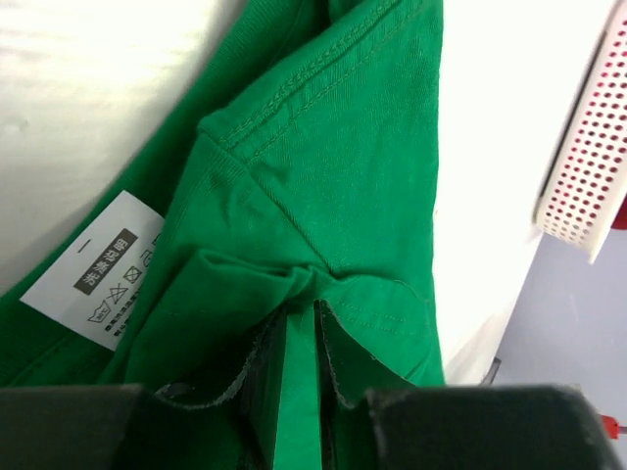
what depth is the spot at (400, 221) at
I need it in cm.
From where the picture was taken, the spot at (400, 221) is about 19.8 cm away.

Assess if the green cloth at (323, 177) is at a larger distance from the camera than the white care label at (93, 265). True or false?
True

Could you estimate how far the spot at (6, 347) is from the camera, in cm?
The range from the camera to the spot at (6, 347) is 8.4 cm.

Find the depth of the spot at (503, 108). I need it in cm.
Measured from the camera, the spot at (503, 108) is 27.5 cm away.

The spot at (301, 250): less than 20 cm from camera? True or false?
True

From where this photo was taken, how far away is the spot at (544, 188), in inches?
The range from the camera to the spot at (544, 188) is 20.6 in.

